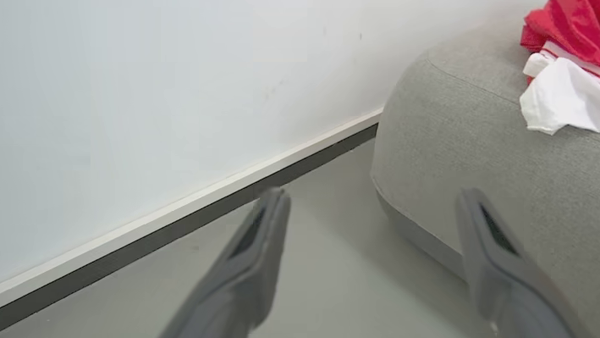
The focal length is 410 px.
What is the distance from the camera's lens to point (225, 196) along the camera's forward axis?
71.5 centimetres

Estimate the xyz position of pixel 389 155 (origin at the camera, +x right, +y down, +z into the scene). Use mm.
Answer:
(128, -19, 575)

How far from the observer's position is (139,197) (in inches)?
24.47

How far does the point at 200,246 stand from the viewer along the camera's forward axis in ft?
2.222

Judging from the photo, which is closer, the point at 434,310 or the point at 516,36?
the point at 516,36

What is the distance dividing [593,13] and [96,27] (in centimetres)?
52.9

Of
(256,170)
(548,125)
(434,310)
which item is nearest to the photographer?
(548,125)

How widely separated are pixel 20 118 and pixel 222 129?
0.836 ft

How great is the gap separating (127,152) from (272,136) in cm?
24.3

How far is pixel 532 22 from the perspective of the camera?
42.5 cm

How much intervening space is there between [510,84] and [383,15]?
14.84 inches

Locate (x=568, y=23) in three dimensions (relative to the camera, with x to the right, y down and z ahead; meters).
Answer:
(0.283, -0.155, 0.395)

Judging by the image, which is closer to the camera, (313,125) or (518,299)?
(518,299)

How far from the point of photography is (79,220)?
0.578 m

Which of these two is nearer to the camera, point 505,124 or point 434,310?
point 505,124

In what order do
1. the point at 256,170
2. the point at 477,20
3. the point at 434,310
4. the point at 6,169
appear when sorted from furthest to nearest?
the point at 477,20 → the point at 256,170 → the point at 434,310 → the point at 6,169

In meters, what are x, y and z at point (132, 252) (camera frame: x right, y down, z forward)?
(-0.245, 0.125, 0.649)

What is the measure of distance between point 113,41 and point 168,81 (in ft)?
0.277

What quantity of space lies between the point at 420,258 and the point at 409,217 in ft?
0.359

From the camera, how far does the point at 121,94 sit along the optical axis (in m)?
0.528

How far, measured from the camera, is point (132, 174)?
59.5 centimetres

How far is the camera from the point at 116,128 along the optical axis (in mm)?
545

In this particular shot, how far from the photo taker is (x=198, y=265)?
25.45 inches
